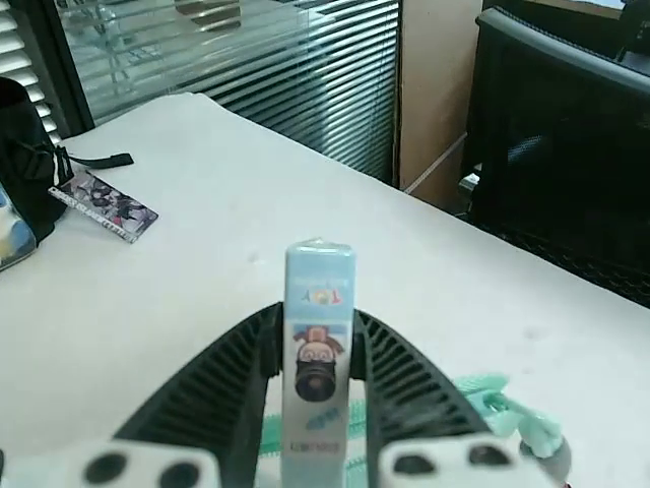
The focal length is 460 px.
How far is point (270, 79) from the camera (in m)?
0.932
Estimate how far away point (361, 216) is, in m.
0.537
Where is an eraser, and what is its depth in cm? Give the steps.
Pixel: (319, 280)
Opposite edges: (284, 362), (349, 364)
Size in the image = sqrt((349 - 284)**2 + (364 - 362)**2) = 65 px
True size ~ 1.8 cm
Depth = focal length * true size / size in the image = 460 * 1.8 / 65 = 12.7 cm
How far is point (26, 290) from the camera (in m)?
0.437
